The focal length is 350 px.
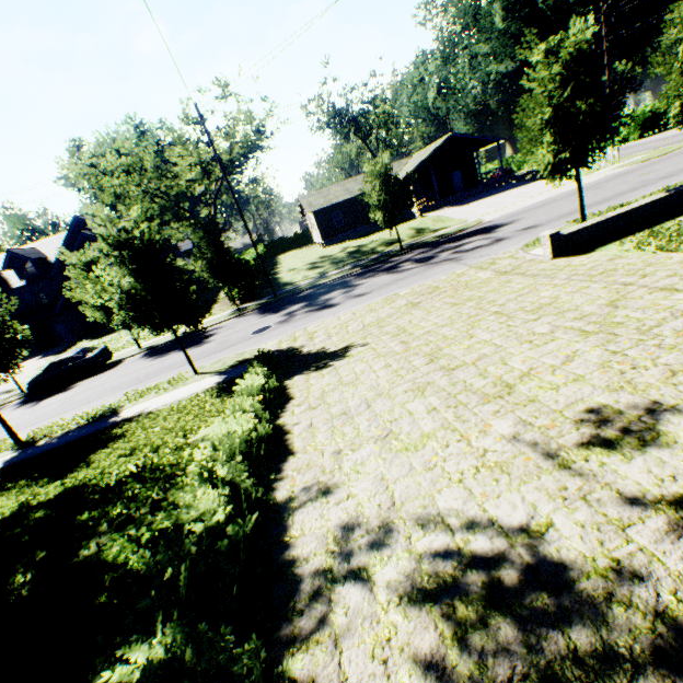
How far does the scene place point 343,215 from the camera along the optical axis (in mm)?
40310

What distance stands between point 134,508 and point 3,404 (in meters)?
24.9

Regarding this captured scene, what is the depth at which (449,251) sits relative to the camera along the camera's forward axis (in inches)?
761

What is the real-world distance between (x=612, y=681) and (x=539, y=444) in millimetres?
2141

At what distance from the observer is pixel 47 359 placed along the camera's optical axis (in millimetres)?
32000

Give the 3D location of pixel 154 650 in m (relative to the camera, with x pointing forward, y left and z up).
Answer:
(2.54, 1.34, -2.22)

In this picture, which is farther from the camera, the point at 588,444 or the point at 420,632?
the point at 588,444

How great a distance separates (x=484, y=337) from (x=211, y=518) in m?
6.08

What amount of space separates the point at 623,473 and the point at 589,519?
646mm

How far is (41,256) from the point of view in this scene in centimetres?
3739

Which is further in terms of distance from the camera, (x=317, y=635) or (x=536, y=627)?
(x=317, y=635)

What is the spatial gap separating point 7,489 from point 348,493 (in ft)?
33.1

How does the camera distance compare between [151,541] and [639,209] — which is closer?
[151,541]

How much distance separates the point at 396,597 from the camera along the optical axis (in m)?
2.83

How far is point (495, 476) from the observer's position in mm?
3658

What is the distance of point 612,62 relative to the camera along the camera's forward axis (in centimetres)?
7110

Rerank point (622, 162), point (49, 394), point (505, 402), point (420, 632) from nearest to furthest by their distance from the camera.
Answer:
1. point (420, 632)
2. point (505, 402)
3. point (49, 394)
4. point (622, 162)

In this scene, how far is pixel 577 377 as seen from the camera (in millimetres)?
4828

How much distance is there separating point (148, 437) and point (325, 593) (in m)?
7.63

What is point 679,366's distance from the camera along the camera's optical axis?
14.0 feet

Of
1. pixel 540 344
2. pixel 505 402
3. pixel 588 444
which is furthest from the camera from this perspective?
pixel 540 344

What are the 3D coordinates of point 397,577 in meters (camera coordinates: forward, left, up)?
(2.99, -0.48, -2.01)

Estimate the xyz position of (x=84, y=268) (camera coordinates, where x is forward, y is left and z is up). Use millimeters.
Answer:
(21694, 15816, 4499)
